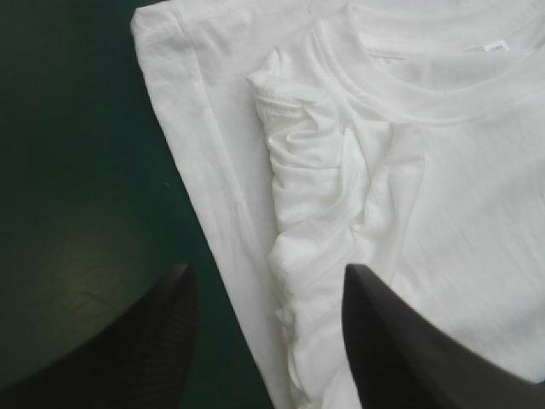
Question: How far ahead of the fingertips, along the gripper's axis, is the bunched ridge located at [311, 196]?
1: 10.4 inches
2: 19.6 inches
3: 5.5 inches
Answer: 3

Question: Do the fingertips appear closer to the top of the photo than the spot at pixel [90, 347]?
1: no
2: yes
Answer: 2

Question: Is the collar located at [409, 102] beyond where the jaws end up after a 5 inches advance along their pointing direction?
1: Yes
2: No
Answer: 1

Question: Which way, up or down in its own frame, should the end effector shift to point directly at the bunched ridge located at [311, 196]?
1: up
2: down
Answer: 2

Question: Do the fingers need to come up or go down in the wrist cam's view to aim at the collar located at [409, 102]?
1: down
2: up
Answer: 2

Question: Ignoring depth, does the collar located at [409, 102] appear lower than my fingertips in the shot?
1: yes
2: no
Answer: 2

